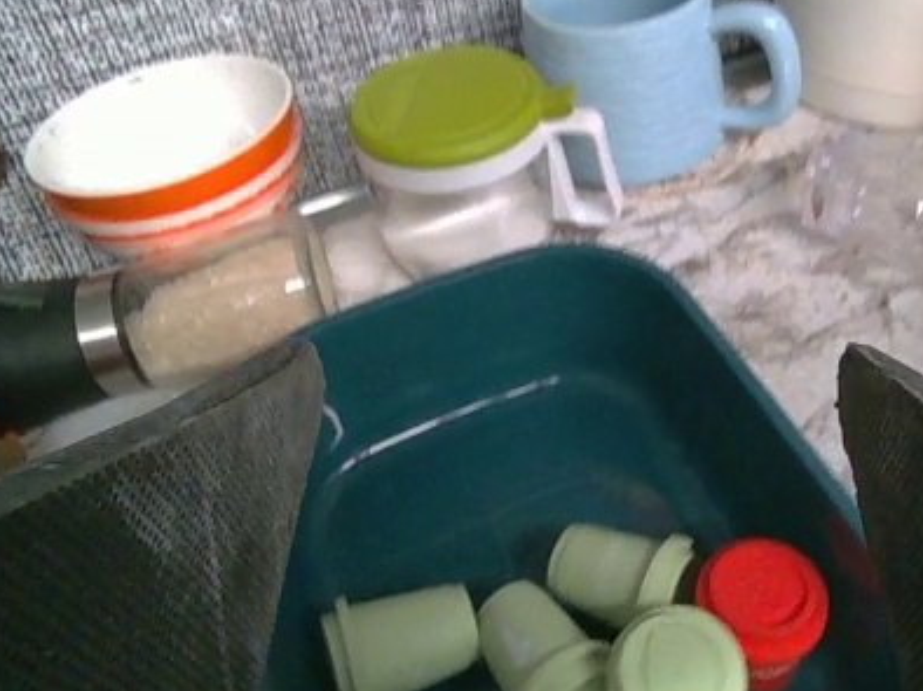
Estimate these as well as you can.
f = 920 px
**Question:** Is the gripper to the left of the blue mug at [657, 78] in the image? True or false?
**Answer:** true

**Question:** Hey, is the dark teal storage basket at [516, 399] within 0.4 m of your fingertips right now? True or false?
**Answer:** true

**Question:** How long is a straight line from the fingertips to the bowl at [172, 153]? Use m. Round it.
**Answer:** 0.36 m

